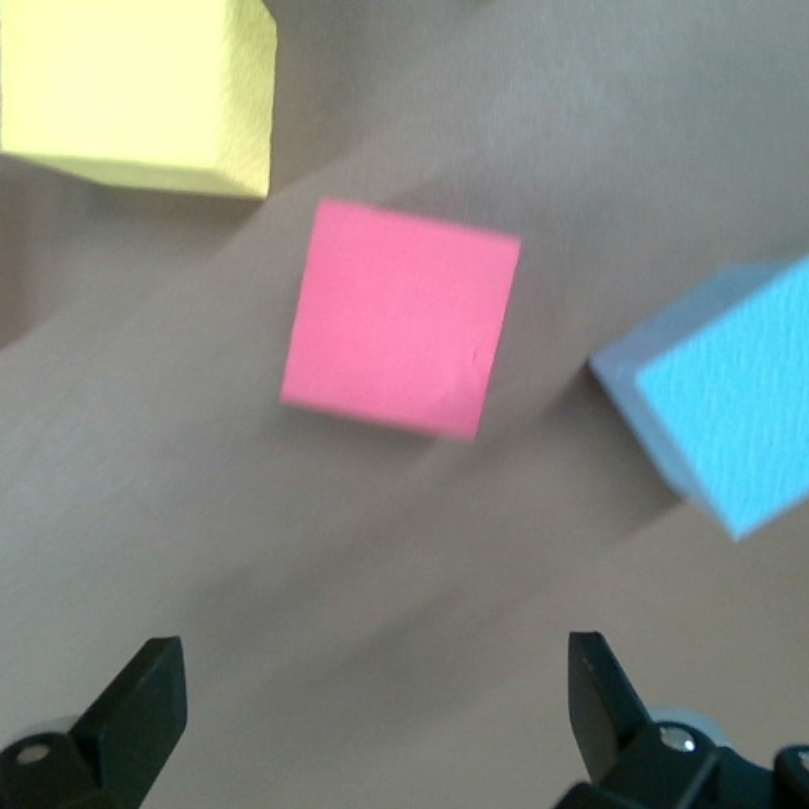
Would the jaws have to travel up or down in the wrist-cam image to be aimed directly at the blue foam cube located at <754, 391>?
Up
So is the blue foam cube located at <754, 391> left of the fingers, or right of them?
Right
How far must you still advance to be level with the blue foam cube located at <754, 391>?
30 mm
